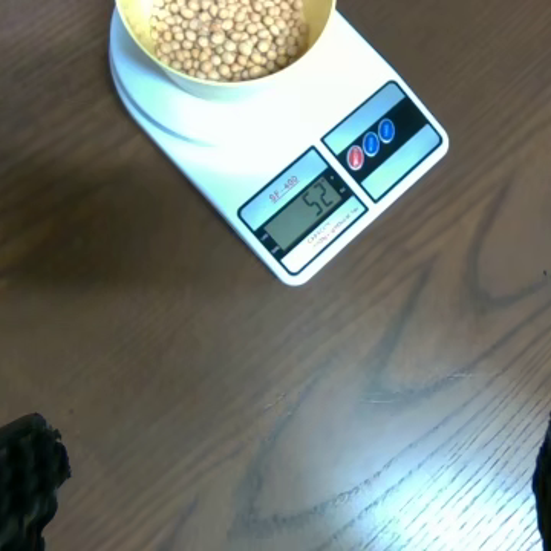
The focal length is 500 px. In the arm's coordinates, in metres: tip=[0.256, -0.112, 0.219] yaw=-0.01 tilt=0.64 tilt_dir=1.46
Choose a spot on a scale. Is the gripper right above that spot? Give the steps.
Scale: at (316, 182)
Where the gripper would land: (272, 392)
Error right in the picture ~ 0.025 m
Error up in the picture ~ 0.134 m
Picture right, in the arm's axes = (cos(yaw), sin(yaw)) = (cos(-0.01), sin(-0.01)) = (1.000, -0.010)
Picture up, in the arm's axes = (-sin(yaw), cos(yaw)) = (0.010, 1.000)
Move = error right * picture right + error up * picture up = 0.025 * (1.000, -0.010) + 0.134 * (0.010, 1.000) = (0.026, 0.134) m
Target = tip + move = (0.256, -0.112) + (0.026, 0.134) = (0.282, 0.022) m
Length of the move = sqrt(0.026**2 + 0.134**2) = 0.136 m
Lined up (within 0.02 m)? 0.136 >= 0.02, so no
